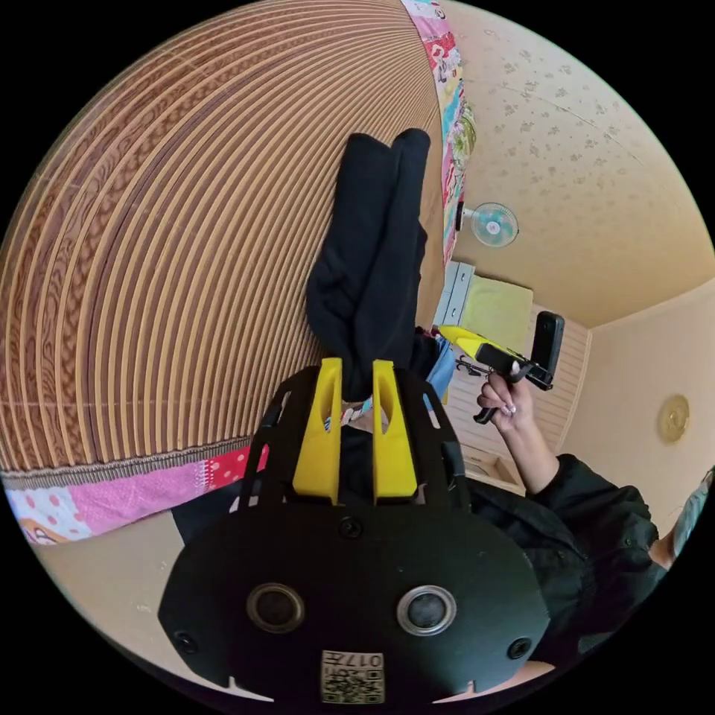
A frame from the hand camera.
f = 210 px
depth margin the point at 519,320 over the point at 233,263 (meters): 1.984
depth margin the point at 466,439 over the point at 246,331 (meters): 2.362
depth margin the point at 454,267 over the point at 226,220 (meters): 2.108
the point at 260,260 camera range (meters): 0.125
